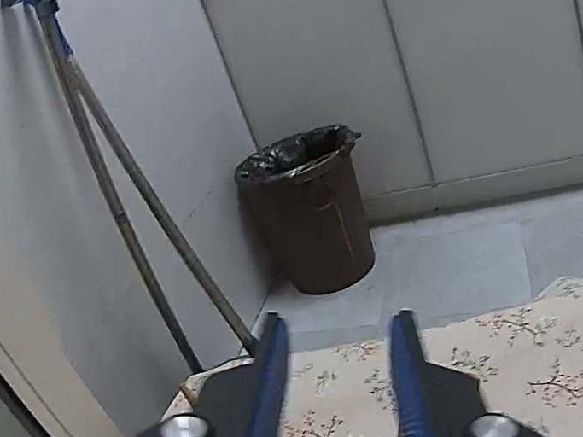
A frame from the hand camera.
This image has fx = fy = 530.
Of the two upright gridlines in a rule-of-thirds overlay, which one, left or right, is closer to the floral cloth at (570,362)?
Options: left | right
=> right
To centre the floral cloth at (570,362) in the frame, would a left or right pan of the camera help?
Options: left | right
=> right
